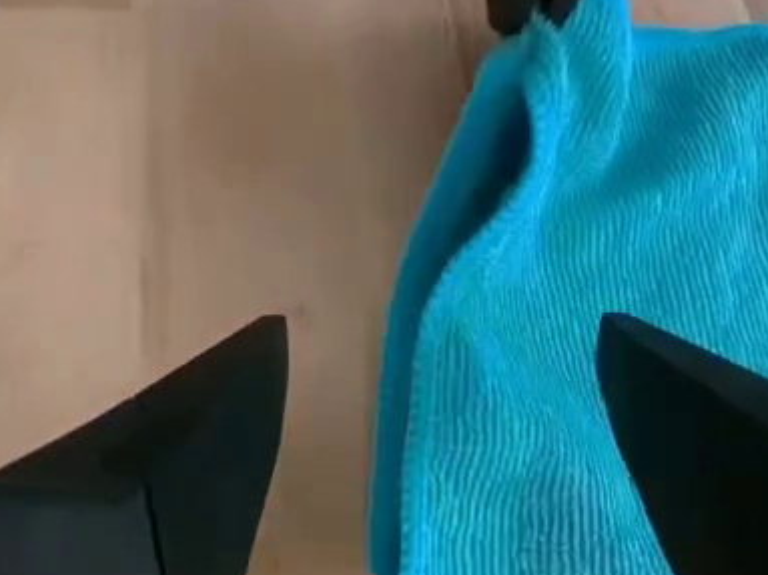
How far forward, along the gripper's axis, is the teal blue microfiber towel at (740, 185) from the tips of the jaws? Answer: 7.0 centimetres from the fingertips.
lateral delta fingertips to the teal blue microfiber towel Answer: Approximately 8.4 centimetres right.
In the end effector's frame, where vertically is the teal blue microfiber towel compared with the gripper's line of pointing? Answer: Approximately 0.6 centimetres up.
